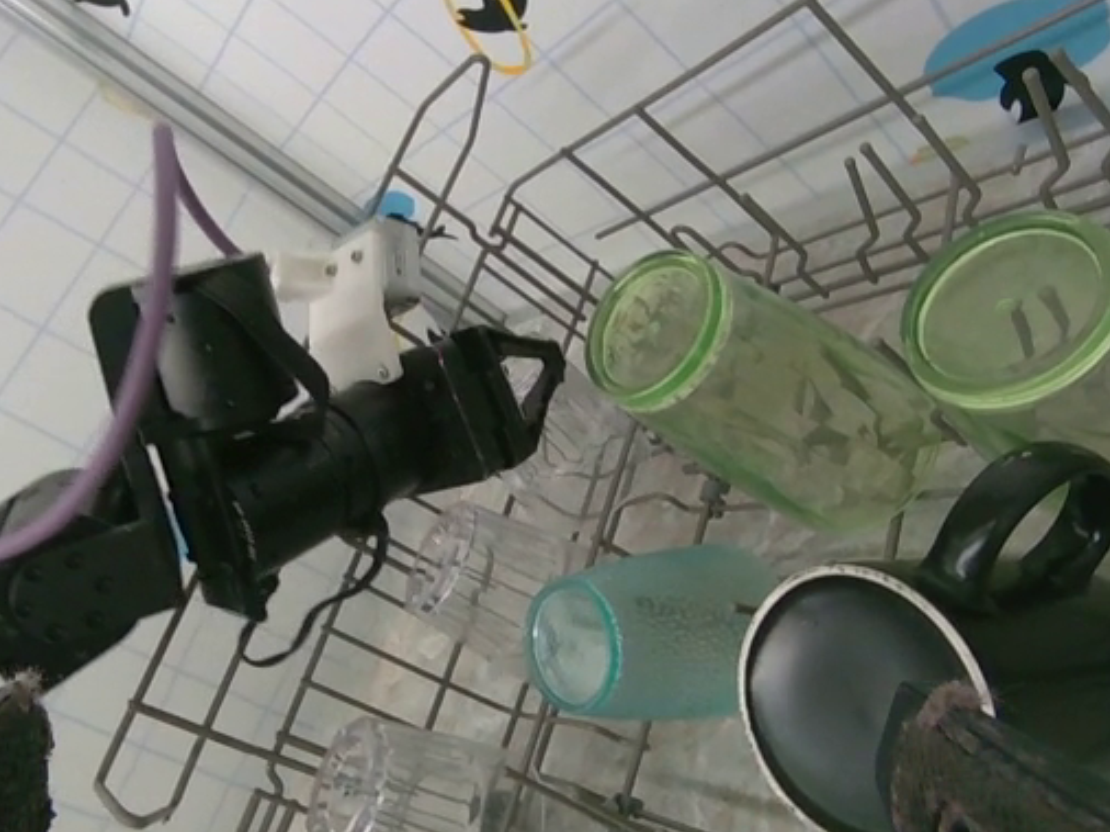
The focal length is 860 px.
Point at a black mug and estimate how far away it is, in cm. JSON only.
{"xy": [1032, 631], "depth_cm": 22.3}
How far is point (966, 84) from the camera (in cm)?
48.5
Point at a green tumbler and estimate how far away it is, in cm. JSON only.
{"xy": [753, 385], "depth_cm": 30.9}
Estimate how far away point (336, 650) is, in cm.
81.3
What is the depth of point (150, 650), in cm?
76.3
